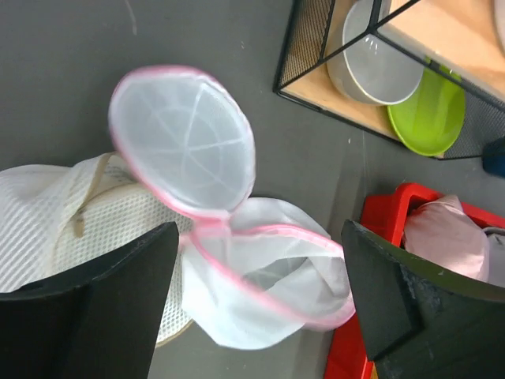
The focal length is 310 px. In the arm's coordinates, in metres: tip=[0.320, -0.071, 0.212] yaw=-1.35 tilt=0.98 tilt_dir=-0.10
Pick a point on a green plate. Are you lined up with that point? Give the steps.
Green plate: at (427, 121)
Where the gripper would land if it went straight down: (200, 217)
Offset right in the picture ≈ 0.342 m
Offset up in the picture ≈ 0.126 m
Picture right, in the arm's axes = (cos(yaw), sin(yaw)) = (cos(-1.35), sin(-1.35)) = (0.219, -0.976)
Picture up, in the arm's axes = (-sin(yaw), cos(yaw)) = (0.976, 0.219)
Move = offset right * picture right + offset up * picture up = 0.342 * (0.219, -0.976) + 0.126 * (0.976, 0.219) = (0.198, -0.306) m
New position = tip + move = (0.320, -0.071) + (0.198, -0.306) = (0.518, -0.377) m
Distance to move = sqrt(0.198^2 + (-0.306)^2) = 0.364 m
Lined up (within 0.02 m)? 0.364 >= 0.02, so no
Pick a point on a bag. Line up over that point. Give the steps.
Bag: at (65, 216)
Where the gripper would land if it went straight down: (200, 217)
Offset right in the picture ≈ -0.101 m
Offset up in the picture ≈ 0.002 m
Picture right, in the arm's axes = (cos(yaw), sin(yaw)) = (cos(-1.35), sin(-1.35)) = (0.219, -0.976)
Picture up, in the arm's axes = (-sin(yaw), cos(yaw)) = (0.976, 0.219)
Move = offset right * picture right + offset up * picture up = -0.101 * (0.219, -0.976) + 0.002 * (0.976, 0.219) = (-0.020, 0.099) m
New position = tip + move = (0.320, -0.071) + (-0.020, 0.099) = (0.300, 0.028) m
Distance to move = sqrt((-0.020)^2 + 0.099^2) = 0.101 m
Lined up to begin with (within 0.02 m)? 0.101 >= 0.02, so no
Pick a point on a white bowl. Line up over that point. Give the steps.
White bowl: at (375, 75)
Where the gripper would land if it went straight down: (200, 217)
Offset right in the picture ≈ 0.223 m
Offset up in the picture ≈ 0.166 m
Picture right, in the arm's axes = (cos(yaw), sin(yaw)) = (cos(-1.35), sin(-1.35)) = (0.219, -0.976)
Picture up, in the arm's axes = (-sin(yaw), cos(yaw)) = (0.976, 0.219)
Move = offset right * picture right + offset up * picture up = 0.223 * (0.219, -0.976) + 0.166 * (0.976, 0.219) = (0.211, -0.181) m
New position = tip + move = (0.320, -0.071) + (0.211, -0.181) = (0.531, -0.252) m
Distance to move = sqrt(0.211^2 + (-0.181)^2) = 0.278 m
Lined up to begin with (within 0.02 m)? 0.278 >= 0.02, so no
